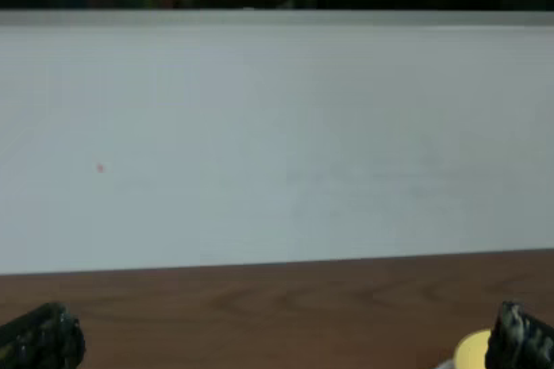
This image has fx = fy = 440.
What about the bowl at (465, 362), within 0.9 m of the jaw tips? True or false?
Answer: true
